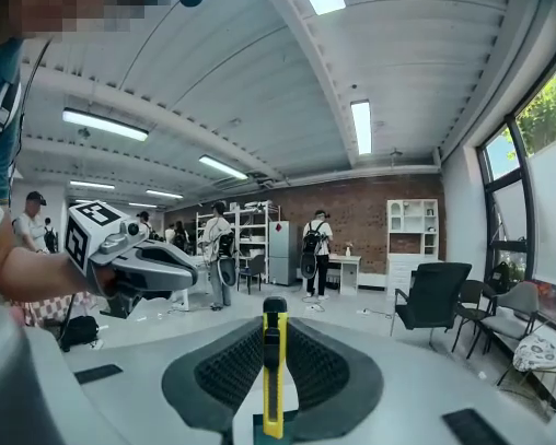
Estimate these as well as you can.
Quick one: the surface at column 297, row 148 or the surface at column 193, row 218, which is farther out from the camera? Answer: the surface at column 193, row 218
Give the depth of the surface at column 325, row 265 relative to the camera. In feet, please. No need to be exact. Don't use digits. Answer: twelve feet
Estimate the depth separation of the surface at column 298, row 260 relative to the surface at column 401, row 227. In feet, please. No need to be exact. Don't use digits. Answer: five feet
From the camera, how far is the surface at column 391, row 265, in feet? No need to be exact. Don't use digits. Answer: eleven feet
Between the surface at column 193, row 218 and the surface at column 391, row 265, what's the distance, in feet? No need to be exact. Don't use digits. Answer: twenty-six feet
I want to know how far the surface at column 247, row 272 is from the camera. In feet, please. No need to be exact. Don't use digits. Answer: thirteen feet
